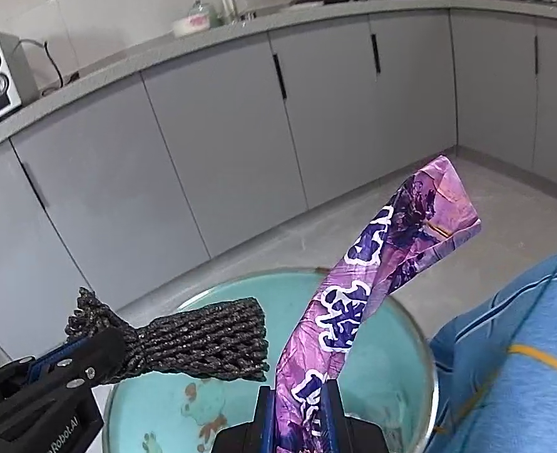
The spot at (233,282) has a depth from the camera of 31.4 cm.
In this image, the depth of the basin near (378,390) is roughly 30.4 cm.
The nearer to the camera, of the long purple snack wrapper near (361,294) and the spot at (472,183), is the long purple snack wrapper near (361,294).
The Euclidean distance from the spot at (472,183) to the long purple snack wrapper near (361,294) measures 161.1 cm.
Along the camera's viewing axis, the spot at (146,210) is 111.3 cm out.
The range from the camera to the spot at (185,426) is 30.2 cm.
The scene depth at the spot at (241,244) is 134.6 cm.
The spot at (541,47) lies at roughly 105.6 cm from the camera.
